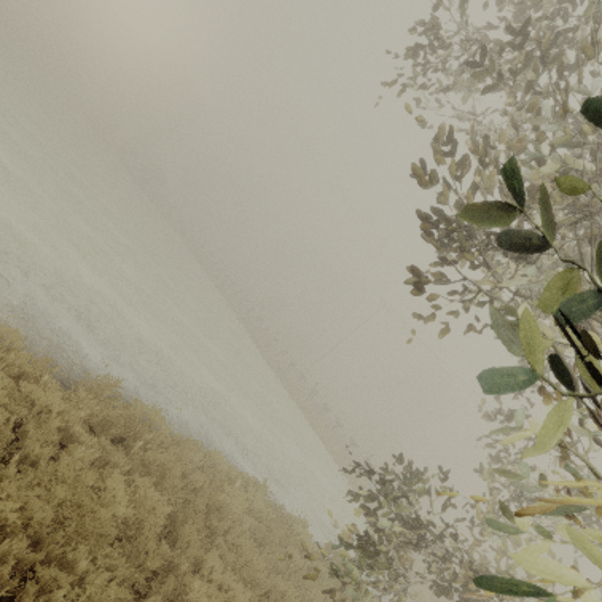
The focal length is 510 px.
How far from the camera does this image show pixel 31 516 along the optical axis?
461cm

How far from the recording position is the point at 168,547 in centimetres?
633

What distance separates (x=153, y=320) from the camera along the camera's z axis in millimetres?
17974

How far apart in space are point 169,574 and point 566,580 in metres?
6.33

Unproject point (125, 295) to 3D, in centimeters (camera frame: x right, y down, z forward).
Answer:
(-588, -8, 1739)

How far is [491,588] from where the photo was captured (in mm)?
1141

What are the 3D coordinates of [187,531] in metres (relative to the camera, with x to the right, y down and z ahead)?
(-1.52, 3.10, 6.56)

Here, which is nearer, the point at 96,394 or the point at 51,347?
the point at 96,394

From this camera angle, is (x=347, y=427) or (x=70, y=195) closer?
(x=70, y=195)

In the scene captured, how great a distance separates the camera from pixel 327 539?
14296 mm

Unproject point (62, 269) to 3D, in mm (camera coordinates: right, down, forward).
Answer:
(-6186, -718, 13645)

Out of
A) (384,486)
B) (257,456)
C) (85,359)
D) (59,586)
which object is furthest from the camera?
(257,456)

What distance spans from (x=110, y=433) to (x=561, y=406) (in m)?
7.60

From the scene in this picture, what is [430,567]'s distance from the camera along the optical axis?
25.4 ft

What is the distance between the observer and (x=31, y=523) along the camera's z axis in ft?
15.1

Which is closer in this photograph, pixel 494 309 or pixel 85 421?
pixel 494 309

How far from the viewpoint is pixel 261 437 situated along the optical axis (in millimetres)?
17842

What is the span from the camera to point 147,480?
690 cm

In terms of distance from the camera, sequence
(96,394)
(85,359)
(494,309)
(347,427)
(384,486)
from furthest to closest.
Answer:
(347,427), (85,359), (96,394), (384,486), (494,309)
